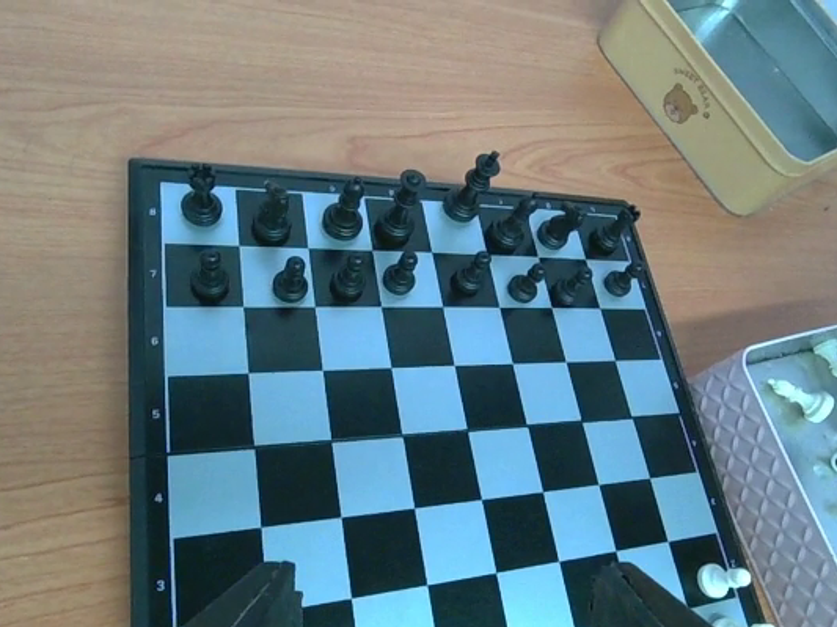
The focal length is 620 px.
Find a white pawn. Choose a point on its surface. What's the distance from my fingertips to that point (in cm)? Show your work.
Where the fingertips would meet: pixel (448, 603), depth ≈ 9.5 cm
White pawn: pixel (715, 580), depth ≈ 29.2 cm
Forward = object depth − fingertip depth = 29.2 − 9.5 = 19.7 cm
Right of the fingertips ≈ 13.1 cm
Down from the fingertips ≈ 6.2 cm
Straight-line distance = √(forward² + right² + down²) = √(19.7² + 13.1² + 6.2²) = 24.5 cm
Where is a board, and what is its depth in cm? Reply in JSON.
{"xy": [446, 454], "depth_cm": 27.5}
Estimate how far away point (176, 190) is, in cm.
27.9
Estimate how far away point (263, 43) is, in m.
0.352
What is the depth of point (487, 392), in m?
0.295
